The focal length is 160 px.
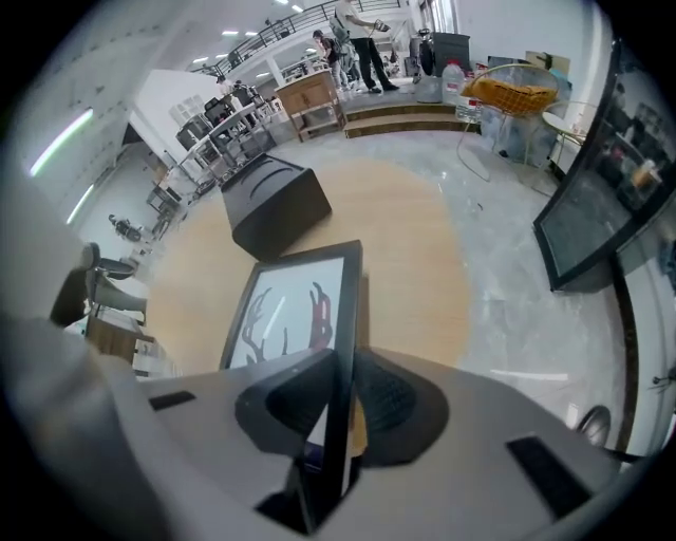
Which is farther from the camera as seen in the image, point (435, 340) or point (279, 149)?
point (279, 149)

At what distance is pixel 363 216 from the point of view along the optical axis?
229 millimetres

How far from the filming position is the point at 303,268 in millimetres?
152

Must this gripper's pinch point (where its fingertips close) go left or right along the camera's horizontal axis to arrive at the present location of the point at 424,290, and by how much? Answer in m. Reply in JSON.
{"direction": "right", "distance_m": 0.093}

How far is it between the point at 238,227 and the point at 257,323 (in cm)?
12.0

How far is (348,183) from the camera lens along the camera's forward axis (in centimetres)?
27.7

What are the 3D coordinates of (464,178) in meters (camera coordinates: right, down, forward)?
(0.779, -0.584, 0.806)

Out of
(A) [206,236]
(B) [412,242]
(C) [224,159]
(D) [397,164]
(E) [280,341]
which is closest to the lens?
(E) [280,341]

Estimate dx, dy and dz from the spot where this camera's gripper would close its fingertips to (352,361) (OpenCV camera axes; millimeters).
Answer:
(12, 14, -5)

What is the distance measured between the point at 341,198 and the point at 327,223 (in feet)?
0.19

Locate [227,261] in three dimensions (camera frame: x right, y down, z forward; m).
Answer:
(-0.238, -0.012, 0.278)

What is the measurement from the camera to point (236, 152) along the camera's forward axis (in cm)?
205.6

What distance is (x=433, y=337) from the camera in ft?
0.45

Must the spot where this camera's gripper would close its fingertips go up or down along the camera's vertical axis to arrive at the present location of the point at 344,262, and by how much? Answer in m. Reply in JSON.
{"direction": "up", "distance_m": 0.057}

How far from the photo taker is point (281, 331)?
13.1 centimetres

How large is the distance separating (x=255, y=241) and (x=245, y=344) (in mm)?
133

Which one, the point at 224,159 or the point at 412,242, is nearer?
the point at 412,242

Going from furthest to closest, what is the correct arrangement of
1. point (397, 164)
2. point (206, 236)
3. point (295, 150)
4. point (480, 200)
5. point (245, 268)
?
point (295, 150), point (397, 164), point (480, 200), point (206, 236), point (245, 268)

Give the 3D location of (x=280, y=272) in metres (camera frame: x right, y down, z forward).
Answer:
(-0.068, 0.005, 0.159)

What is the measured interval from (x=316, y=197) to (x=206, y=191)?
342.7cm

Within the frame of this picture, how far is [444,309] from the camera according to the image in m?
0.15

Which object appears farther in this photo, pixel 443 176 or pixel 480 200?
pixel 443 176

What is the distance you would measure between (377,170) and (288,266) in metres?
0.25

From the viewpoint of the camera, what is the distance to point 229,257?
0.923 feet

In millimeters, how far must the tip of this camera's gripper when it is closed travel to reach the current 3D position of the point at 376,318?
68

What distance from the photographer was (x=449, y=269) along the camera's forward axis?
162 mm

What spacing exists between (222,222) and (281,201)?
12.36 inches
